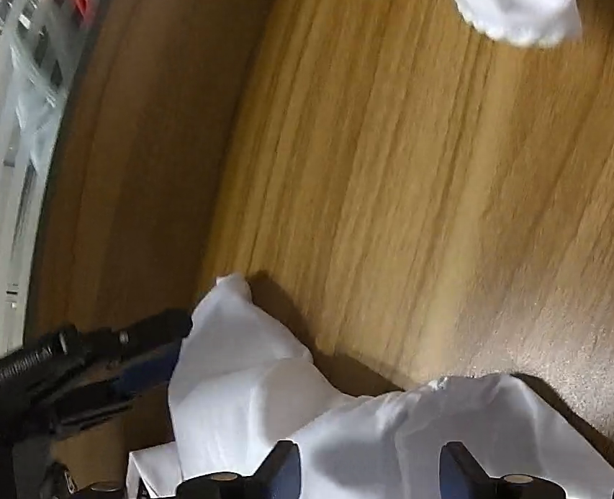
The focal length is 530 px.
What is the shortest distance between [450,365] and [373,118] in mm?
150

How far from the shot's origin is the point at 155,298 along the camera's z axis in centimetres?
48.1

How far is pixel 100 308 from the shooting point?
1.514 ft

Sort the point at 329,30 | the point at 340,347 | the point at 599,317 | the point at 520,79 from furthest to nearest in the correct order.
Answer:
the point at 329,30
the point at 340,347
the point at 520,79
the point at 599,317

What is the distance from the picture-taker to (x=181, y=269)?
48.8 cm

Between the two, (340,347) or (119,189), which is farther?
(119,189)

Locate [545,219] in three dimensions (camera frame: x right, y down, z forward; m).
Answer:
(0.089, -0.013, 0.190)

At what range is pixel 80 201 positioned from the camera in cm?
45.1

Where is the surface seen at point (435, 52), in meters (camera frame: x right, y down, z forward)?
(0.064, -0.104, 0.265)

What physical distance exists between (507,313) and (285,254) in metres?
0.183

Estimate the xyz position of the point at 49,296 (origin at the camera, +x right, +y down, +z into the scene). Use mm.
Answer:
(-232, 35, 446)

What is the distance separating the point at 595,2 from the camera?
18.3 centimetres

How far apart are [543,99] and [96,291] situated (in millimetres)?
396

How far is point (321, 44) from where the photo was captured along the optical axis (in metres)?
0.375

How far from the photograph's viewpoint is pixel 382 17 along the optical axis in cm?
31.5

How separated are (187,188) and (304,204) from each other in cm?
17.4

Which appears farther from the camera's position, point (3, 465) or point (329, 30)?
point (329, 30)

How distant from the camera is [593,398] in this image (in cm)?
15.7

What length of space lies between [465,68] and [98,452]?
460mm

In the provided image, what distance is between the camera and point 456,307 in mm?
220

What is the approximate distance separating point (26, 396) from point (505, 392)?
219mm

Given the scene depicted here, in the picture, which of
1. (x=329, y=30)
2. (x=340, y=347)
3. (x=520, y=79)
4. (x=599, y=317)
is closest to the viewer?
(x=599, y=317)

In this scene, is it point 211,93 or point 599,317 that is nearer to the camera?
point 599,317
